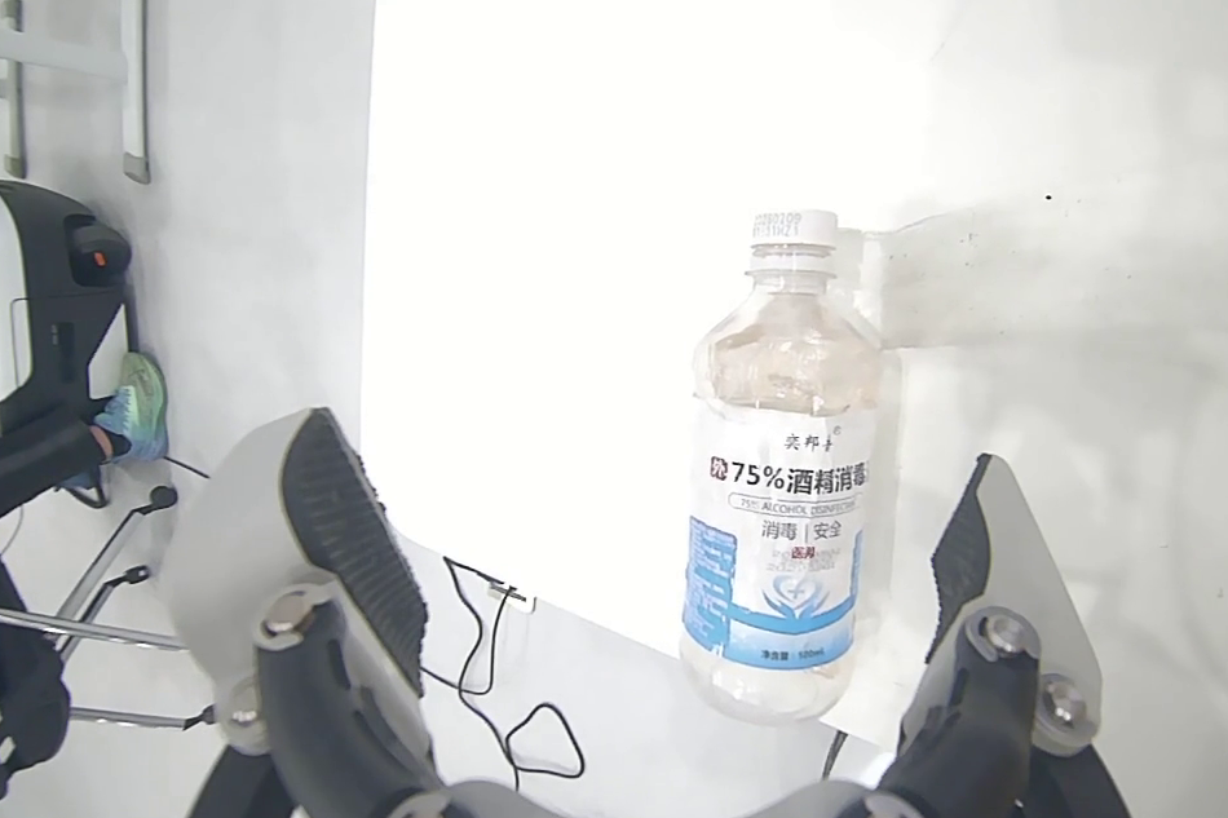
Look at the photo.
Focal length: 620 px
Trimming the image upward from its lower edge, which of the bottle seen at (786, 374) or the white cap seen at (774, 226) is the first to be trimmed off?

the bottle

If a horizontal line swept down the image from its top edge, which would it touch first, the label seen at (781, 487) or the white cap seen at (774, 226)?

the white cap

